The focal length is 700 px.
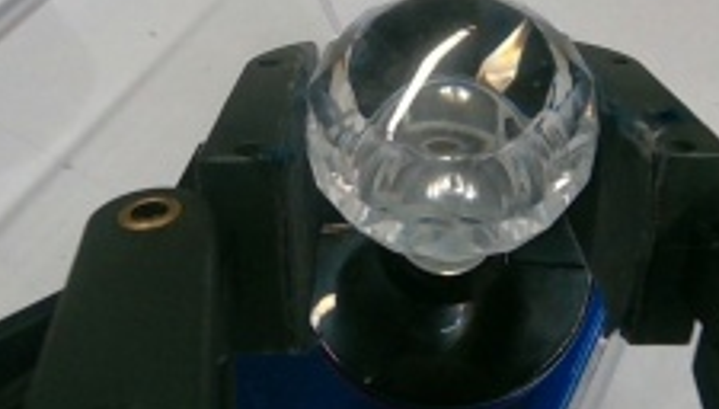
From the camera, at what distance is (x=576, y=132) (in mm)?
87

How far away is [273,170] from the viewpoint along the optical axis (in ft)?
0.257

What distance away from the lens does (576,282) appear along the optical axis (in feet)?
0.361

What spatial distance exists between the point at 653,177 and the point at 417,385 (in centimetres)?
4.9

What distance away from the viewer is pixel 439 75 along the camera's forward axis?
0.088 metres

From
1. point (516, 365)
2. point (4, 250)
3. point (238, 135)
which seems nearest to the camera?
point (238, 135)

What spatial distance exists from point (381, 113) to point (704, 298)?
0.146 ft

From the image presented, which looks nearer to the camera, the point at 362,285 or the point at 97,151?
the point at 362,285

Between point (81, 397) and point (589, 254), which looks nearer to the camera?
point (81, 397)

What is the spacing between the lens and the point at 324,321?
111mm

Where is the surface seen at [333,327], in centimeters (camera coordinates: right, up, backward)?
(-0.4, -1.9, -11.0)

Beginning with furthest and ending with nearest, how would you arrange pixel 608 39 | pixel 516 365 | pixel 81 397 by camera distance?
pixel 608 39
pixel 516 365
pixel 81 397

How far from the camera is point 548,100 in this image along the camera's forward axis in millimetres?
86

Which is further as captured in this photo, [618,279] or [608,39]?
[608,39]

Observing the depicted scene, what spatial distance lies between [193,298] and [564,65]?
5.4cm

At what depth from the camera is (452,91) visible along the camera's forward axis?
8.6 centimetres

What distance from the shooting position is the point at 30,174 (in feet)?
0.690

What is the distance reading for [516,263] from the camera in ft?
0.364

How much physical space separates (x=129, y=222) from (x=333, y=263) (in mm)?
43

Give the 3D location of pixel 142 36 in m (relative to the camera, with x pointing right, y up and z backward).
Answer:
(-0.072, 0.056, -0.232)

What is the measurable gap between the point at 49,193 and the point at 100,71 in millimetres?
44

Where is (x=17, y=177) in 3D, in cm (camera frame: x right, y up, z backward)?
(-10.0, 0.8, -21.0)
